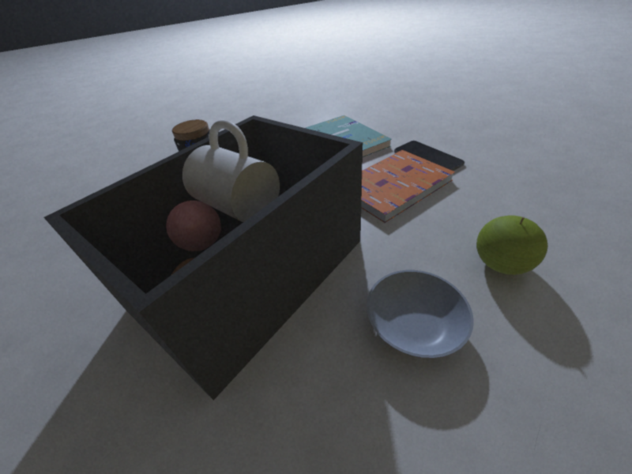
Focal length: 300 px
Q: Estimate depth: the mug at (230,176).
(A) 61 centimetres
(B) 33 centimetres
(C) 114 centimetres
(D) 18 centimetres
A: (B) 33 centimetres
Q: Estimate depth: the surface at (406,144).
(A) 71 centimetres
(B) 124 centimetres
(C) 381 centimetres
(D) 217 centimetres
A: (A) 71 centimetres
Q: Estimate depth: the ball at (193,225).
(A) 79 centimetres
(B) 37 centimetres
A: (B) 37 centimetres
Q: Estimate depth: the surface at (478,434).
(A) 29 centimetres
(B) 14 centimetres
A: (A) 29 centimetres
